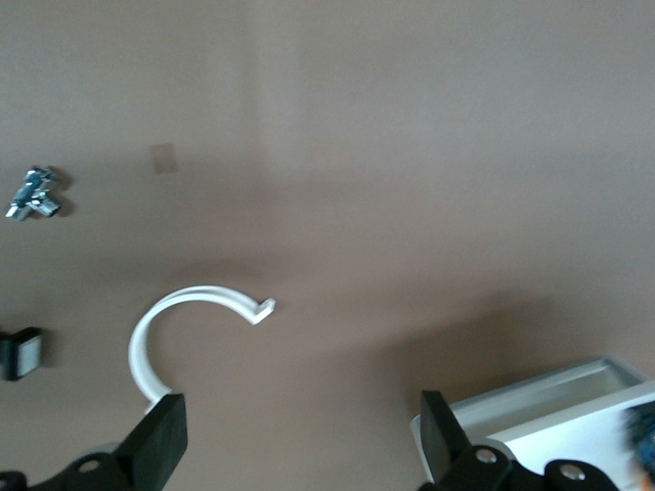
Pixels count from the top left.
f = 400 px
<question>I want to know how far the white curved hook near (141, 343) is from pixel (543, 330). [cm]</question>
<answer>The real-world distance between the white curved hook near (141, 343) and pixel (543, 330) is approximately 49.1 centimetres.</answer>
<question>I want to know how far pixel (441, 293) is from pixel (250, 423). [cm]</question>
<answer>The real-world distance between pixel (441, 293) and pixel (250, 423) is approximately 29.1 centimetres.</answer>
<question>I want to know how far pixel (158, 380) is from pixel (212, 168). [cm]</question>
<answer>The real-world distance between pixel (158, 380) and pixel (212, 168) is approximately 26.0 centimetres.</answer>
<question>I want to know how far pixel (200, 306) is from pixel (233, 397). [cm]</question>
<answer>The real-world distance between pixel (200, 306) and pixel (233, 397) is approximately 12.7 centimetres.</answer>
<question>Let me know the depth of pixel (441, 293). [cm]</question>
<answer>The image puts pixel (441, 293) at a depth of 47.6 centimetres.</answer>
<question>Let me know the depth of the white curved hook near (141, 343). [cm]</question>
<answer>The camera is separated from the white curved hook near (141, 343) by 44.7 centimetres.</answer>
<question>From where the camera stands, is pixel (233, 397) or pixel (212, 168) closer?</question>
<answer>In this photo, of pixel (233, 397) and pixel (212, 168), the one closer to the camera is pixel (212, 168).</answer>
